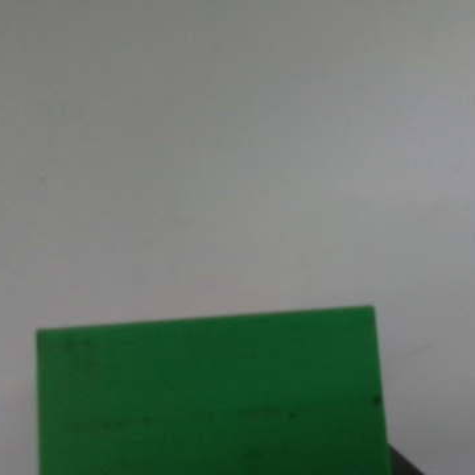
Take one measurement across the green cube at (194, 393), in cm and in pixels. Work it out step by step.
Actual size ≈ 4.9 cm
Opposite edges: (39, 396), (382, 390)
Size in pixels = sqrt((382 - 39)^2 + (396 - 390)^2) = 343 px
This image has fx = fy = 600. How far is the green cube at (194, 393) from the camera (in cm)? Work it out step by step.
Distance from the camera = focal length * actual size / size in pixels = 600 * 4.9 / 343 = 8.6 cm
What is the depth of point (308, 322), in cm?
8.5
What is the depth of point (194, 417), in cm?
8.4
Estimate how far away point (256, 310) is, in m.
0.166
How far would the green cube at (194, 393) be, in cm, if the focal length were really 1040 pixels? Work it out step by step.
Distance from the camera = focal length * actual size / size in pixels = 1040 * 4.9 / 343 = 14.9 cm
